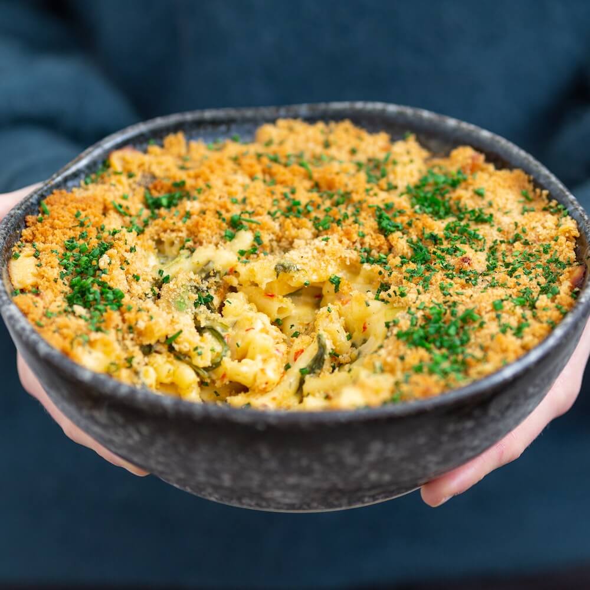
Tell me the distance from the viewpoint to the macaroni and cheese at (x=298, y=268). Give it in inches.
16.2 inches
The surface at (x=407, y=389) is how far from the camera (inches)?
13.5 inches
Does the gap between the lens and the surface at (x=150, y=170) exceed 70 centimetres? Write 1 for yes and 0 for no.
0
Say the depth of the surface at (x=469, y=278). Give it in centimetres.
40.3 centimetres
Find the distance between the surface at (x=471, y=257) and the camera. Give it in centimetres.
41.5 centimetres
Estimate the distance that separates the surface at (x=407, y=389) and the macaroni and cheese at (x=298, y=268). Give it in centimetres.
8.9 centimetres
